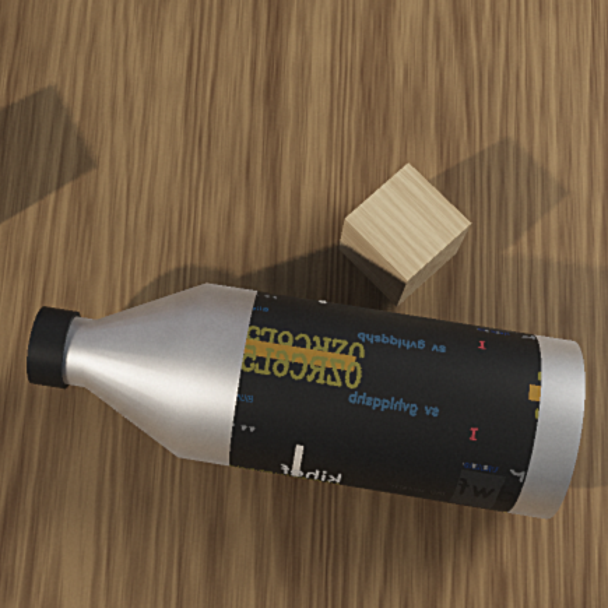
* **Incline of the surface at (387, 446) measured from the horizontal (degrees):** 41
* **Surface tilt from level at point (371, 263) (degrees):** 90
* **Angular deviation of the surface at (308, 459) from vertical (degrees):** 29
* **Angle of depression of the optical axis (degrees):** 73
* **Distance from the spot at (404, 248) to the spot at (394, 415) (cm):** 8
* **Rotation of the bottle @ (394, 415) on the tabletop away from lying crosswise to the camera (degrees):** 9
